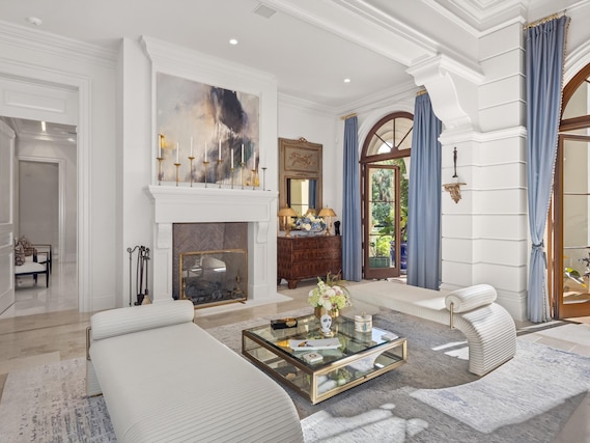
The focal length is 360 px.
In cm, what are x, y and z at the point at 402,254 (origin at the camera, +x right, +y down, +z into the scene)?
(247, 76, 806)

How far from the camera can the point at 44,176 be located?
9430mm

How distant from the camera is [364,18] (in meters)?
3.00

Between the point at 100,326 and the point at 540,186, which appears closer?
the point at 100,326

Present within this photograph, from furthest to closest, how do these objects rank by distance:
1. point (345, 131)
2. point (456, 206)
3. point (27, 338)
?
point (345, 131)
point (456, 206)
point (27, 338)

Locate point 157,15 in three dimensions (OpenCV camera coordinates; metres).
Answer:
(-1.44, -2.16, 3.81)

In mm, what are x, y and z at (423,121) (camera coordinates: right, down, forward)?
(1919, -1482, 5251)

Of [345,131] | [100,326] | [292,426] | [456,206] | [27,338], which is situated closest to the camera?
[292,426]

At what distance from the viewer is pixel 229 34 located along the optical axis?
13.7 feet

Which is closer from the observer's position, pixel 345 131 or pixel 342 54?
pixel 342 54

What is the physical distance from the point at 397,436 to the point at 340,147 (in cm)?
564

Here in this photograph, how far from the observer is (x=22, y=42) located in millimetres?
4170

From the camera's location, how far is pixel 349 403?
7.57 ft

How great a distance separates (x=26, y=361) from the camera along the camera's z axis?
3099 mm

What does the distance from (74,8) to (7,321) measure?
11.5 ft

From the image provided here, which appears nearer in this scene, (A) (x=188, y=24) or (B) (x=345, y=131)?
(A) (x=188, y=24)

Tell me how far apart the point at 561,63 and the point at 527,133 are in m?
0.75

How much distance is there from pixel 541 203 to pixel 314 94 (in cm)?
387

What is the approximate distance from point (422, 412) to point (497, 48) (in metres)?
4.12

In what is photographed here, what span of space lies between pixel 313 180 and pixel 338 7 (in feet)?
13.2

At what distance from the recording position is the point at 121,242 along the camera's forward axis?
443 cm

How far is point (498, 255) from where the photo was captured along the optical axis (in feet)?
13.7

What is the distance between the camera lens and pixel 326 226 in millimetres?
6630
